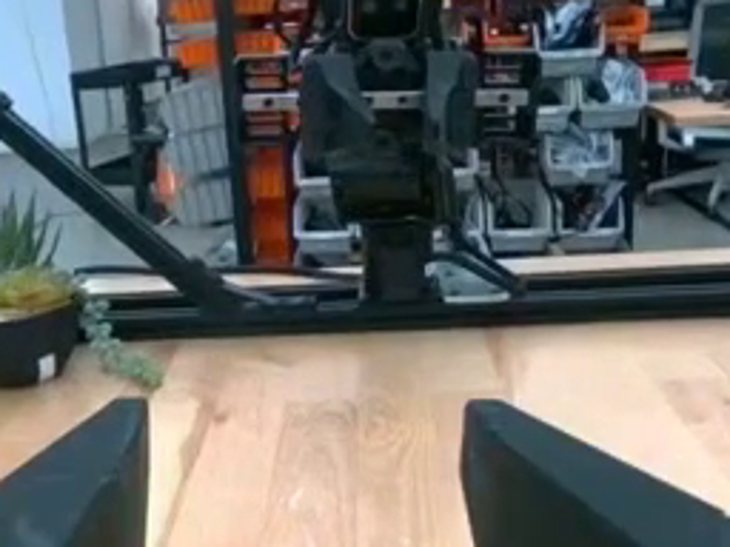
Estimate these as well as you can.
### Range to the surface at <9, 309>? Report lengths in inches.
Around 24.6 in.

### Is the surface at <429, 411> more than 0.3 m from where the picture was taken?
Yes.

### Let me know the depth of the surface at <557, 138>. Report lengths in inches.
Around 90.0 in.

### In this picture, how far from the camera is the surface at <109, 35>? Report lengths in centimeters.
Around 499.1 cm.

